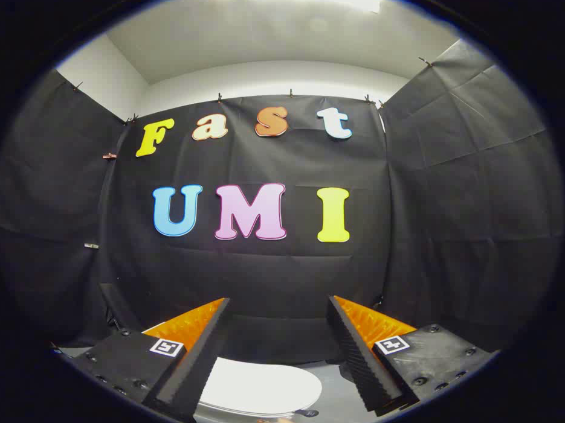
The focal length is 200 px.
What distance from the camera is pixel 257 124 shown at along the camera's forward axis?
1.09m

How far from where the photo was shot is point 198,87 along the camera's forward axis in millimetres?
1422

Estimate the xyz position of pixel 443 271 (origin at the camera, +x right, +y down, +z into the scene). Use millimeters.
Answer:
(651, 270, 568)

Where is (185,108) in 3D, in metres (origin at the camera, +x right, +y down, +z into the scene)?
(-0.729, -0.901, 1.181)

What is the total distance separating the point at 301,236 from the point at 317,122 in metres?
0.78

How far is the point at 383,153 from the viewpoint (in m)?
0.98

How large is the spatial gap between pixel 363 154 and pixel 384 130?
11.04 inches

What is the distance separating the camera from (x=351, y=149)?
100.0cm

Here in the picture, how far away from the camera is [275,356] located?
766 millimetres

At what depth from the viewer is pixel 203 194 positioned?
975 mm

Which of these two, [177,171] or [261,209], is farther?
[177,171]

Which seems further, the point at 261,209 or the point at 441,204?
the point at 261,209

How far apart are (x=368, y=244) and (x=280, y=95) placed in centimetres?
123.6

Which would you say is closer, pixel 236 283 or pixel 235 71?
pixel 236 283

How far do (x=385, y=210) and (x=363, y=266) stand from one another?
1.125 feet

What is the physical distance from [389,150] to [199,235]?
116.0cm

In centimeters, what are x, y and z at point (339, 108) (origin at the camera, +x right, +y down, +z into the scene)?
(37.3, -77.8, 109.4)

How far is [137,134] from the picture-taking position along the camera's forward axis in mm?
1149

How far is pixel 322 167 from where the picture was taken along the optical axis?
3.218ft

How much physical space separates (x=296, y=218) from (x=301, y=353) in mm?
818

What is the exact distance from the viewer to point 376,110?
3.496 feet

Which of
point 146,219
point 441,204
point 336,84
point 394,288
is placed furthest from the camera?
point 336,84

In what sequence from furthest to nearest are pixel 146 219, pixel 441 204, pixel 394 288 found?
1. pixel 146 219
2. pixel 394 288
3. pixel 441 204
